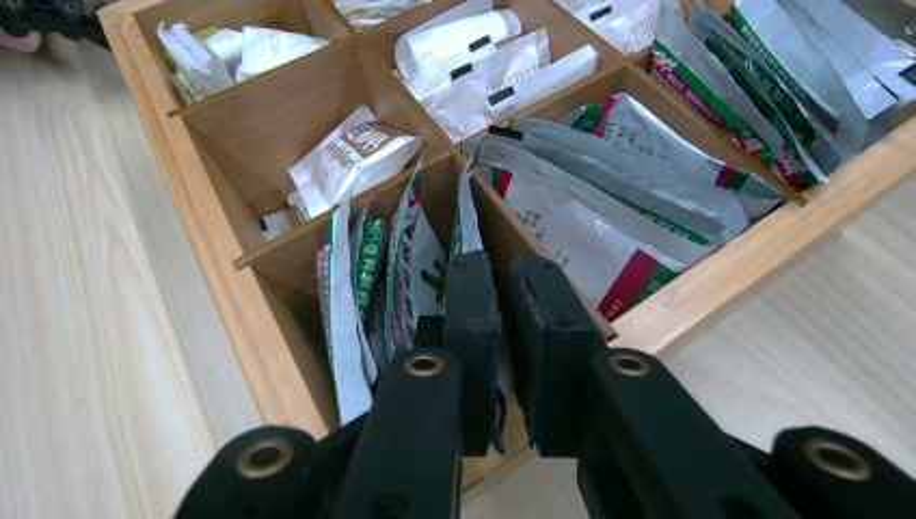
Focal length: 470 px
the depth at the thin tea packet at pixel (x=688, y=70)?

15.1 centimeters

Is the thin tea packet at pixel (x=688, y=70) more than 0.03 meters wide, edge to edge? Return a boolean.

false

